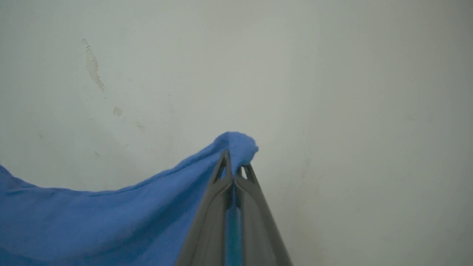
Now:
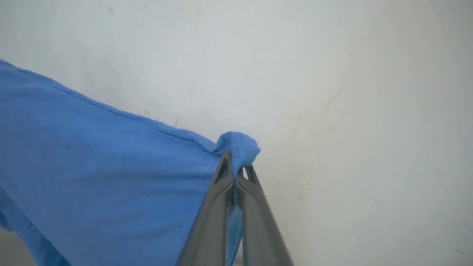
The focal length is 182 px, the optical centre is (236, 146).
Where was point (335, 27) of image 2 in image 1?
[286, 112]
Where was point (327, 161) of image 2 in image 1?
[330, 218]
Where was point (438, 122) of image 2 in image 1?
[411, 154]
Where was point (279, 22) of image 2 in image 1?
[239, 122]
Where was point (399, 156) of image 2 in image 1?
[392, 193]
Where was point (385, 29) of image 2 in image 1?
[327, 101]
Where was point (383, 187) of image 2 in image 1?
[392, 225]
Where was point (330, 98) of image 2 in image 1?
[307, 165]
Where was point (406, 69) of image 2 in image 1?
[360, 124]
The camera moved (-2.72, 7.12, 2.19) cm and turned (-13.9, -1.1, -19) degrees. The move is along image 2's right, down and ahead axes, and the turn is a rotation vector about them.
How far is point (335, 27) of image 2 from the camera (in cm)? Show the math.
Same point in image 1: (286, 112)
Lens distortion: small
Corrected for the turn = (286, 112) rotated by (13.9, 1.1, 19) degrees = (310, 85)
Shift in y = 85 - 27 = 58 px
Pixels from centre = 85 - 146 = -61 px
Depth = (focal length * move down - pixels from centre * move ahead) / shift = (182 * 7.12 - (-61) * 2.19) / 58 = (1295.84 - (-133.59)) / 58 = 1429.43 / 58 = 24.6 cm
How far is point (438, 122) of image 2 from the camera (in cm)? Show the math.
Same point in image 1: (411, 154)
Lens distortion: too large to triangulate
Depth ~ 25.7 cm
